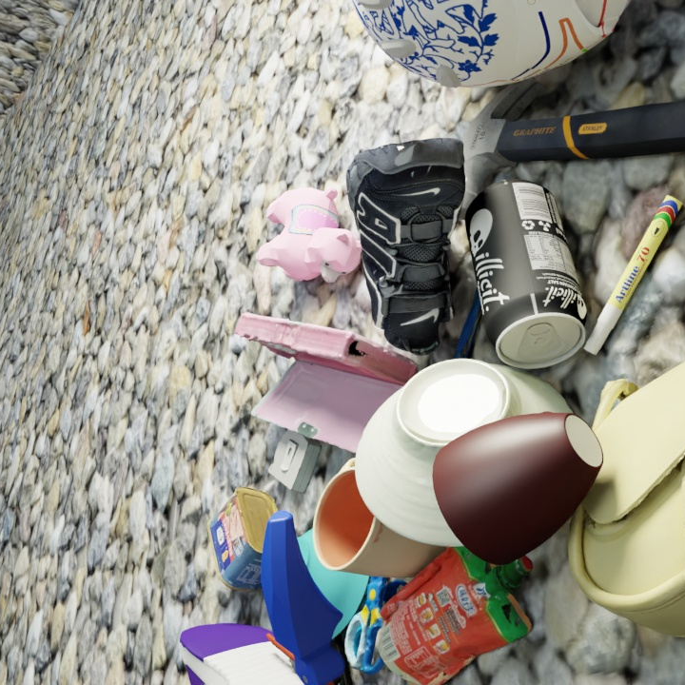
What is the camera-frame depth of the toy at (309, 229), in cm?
101.1
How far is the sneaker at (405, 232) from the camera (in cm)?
75.6
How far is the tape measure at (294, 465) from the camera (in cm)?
94.2
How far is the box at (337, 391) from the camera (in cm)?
89.7
